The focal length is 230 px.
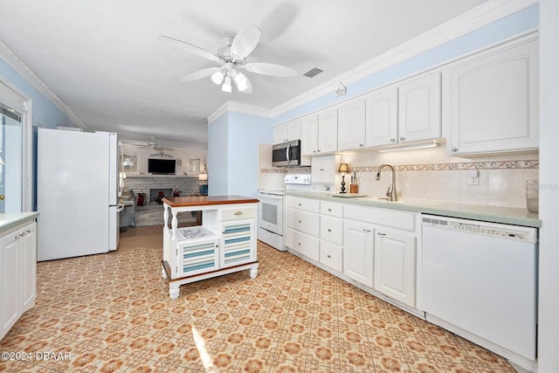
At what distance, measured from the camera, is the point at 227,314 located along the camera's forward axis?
193cm

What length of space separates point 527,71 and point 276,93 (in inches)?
113

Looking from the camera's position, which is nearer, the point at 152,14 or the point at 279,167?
the point at 152,14

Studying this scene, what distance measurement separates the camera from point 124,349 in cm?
152

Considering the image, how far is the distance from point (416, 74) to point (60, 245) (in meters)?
4.88

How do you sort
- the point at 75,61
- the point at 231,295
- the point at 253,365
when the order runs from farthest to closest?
1. the point at 75,61
2. the point at 231,295
3. the point at 253,365

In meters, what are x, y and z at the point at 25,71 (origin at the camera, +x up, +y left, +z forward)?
(1.45, 3.19, 2.86)

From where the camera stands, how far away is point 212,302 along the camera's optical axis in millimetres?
2119

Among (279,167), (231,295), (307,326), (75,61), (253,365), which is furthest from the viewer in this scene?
(279,167)

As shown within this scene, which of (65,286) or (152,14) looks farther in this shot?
(65,286)

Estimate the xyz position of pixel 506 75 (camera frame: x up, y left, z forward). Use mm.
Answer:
(811, -1658, 1668)

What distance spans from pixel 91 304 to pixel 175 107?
12.1 ft

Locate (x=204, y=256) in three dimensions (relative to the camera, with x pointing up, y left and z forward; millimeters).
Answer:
(-709, 758, 2314)

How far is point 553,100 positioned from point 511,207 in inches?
37.7

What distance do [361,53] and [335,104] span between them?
0.74m

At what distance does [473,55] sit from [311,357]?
8.55 ft

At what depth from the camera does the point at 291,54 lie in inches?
98.7

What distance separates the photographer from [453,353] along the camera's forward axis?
1525 mm

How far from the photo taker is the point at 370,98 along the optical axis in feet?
8.71

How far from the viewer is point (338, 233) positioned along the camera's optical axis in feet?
8.56

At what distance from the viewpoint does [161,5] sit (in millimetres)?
1820

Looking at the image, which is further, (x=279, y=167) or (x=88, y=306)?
(x=279, y=167)

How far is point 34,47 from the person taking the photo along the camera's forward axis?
242 centimetres
